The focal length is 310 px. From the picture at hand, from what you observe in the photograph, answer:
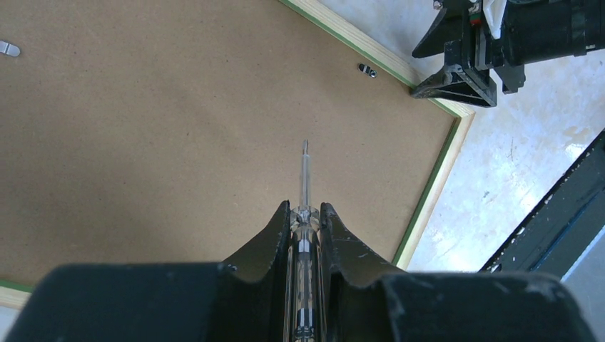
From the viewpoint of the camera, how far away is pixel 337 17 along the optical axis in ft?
0.96

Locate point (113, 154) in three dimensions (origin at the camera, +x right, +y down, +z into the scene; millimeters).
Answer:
(-163, -14, 257)

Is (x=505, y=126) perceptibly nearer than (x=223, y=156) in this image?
No

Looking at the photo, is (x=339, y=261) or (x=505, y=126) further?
(x=505, y=126)

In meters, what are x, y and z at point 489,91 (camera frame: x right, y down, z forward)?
(0.160, -0.070, 0.270)

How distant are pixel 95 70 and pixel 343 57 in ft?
0.71

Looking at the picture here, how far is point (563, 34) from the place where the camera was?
20.3 cm

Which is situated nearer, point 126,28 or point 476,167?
point 126,28

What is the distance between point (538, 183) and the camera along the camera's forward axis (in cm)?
42.3

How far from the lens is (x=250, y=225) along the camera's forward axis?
0.29 m

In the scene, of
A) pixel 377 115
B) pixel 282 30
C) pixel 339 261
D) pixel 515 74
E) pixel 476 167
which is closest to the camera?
pixel 339 261

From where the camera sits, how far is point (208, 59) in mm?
264

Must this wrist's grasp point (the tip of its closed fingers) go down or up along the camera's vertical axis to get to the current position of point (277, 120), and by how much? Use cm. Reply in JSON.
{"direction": "up", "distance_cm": 6.6}

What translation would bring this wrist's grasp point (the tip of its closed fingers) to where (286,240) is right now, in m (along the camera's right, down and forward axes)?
(-0.007, 0.003, -0.049)

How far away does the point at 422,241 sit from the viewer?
0.37 m

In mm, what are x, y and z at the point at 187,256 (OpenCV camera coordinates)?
(-112, 79, 285)

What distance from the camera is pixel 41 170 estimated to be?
243 millimetres

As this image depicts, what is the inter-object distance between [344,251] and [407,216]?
29.5 centimetres

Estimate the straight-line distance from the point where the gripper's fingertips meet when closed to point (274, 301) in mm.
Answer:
94

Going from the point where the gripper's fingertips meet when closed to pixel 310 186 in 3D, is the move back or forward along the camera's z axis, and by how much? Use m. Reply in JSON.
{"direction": "forward", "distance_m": 0.147}

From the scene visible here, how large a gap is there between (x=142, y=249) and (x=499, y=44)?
1.091ft

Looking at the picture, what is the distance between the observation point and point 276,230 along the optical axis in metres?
0.11

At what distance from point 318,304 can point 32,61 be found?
0.925 ft

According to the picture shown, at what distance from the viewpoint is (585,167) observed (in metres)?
0.45

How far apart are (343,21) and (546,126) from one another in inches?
12.78

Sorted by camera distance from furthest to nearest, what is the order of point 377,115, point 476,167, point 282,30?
point 476,167 → point 377,115 → point 282,30

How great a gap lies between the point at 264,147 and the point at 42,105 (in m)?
0.18
